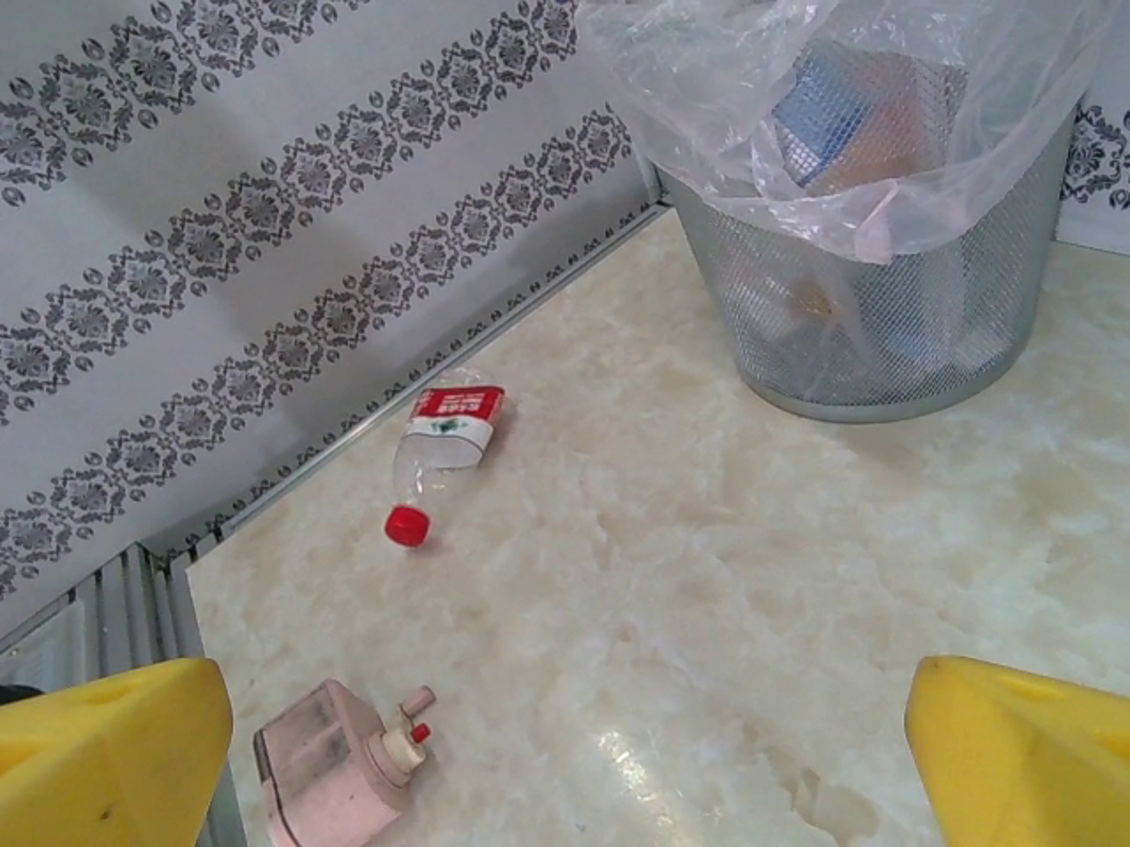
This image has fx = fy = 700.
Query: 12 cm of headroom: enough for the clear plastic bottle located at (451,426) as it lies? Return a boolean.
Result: true
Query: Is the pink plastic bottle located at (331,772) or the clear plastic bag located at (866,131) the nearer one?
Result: the clear plastic bag
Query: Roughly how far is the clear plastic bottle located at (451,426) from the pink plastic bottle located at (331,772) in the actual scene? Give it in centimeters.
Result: about 27.2 cm
